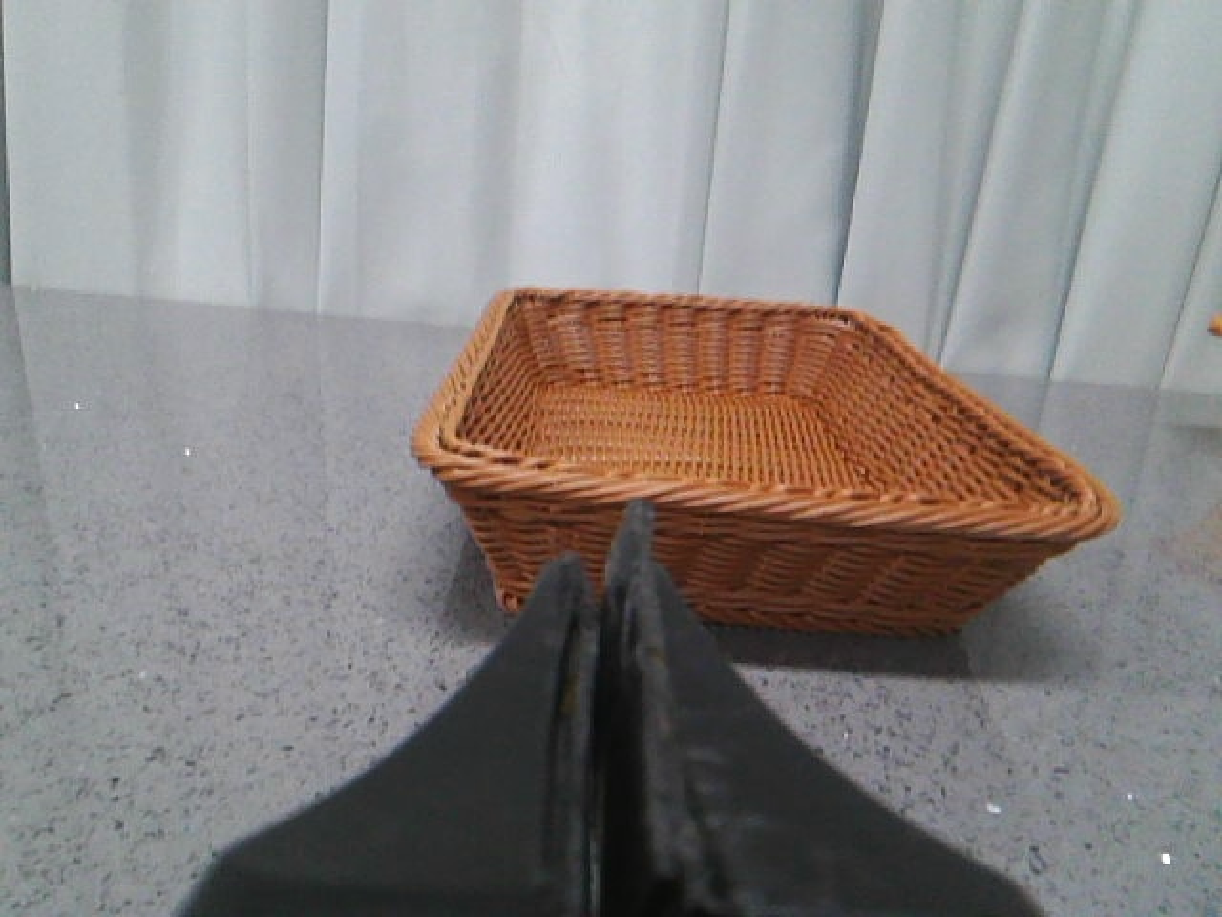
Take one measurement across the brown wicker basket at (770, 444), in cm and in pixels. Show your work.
Physical size ≈ 24.0 cm
Edges: (413, 441), (1103, 485)
Size in pixels = √((1103 − 413)² + (485 − 441)²) = 691 px
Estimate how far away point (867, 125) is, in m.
0.729
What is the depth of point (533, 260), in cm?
77.7
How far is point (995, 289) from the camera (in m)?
0.780
